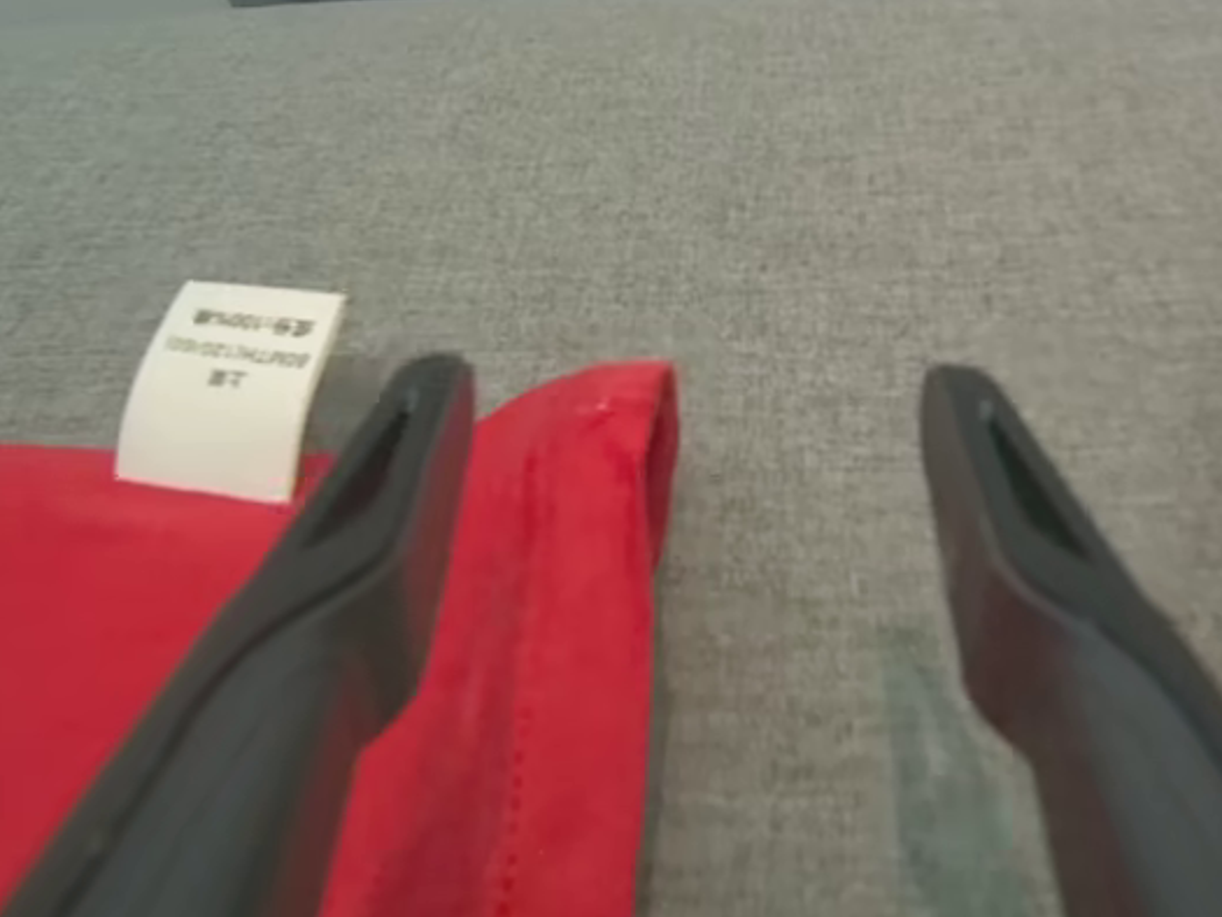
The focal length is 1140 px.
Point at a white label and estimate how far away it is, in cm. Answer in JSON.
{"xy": [231, 394], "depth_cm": 15.2}
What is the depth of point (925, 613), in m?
0.140
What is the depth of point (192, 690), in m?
0.071
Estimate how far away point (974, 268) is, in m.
0.183
